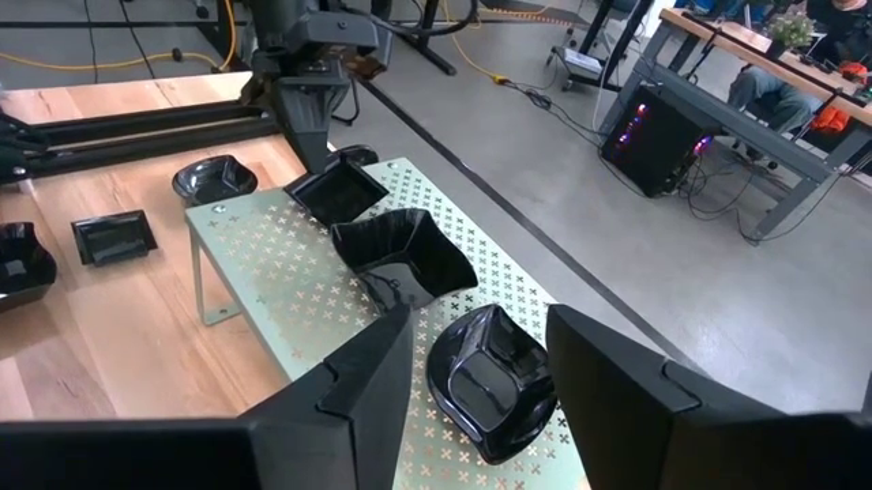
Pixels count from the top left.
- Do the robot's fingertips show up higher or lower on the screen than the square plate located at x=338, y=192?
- Lower.
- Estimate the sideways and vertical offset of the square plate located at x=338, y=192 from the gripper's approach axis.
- Left 10.1 cm and down 3.5 cm.
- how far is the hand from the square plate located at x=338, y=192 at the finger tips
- Around 29.1 cm.
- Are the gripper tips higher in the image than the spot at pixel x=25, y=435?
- Yes.
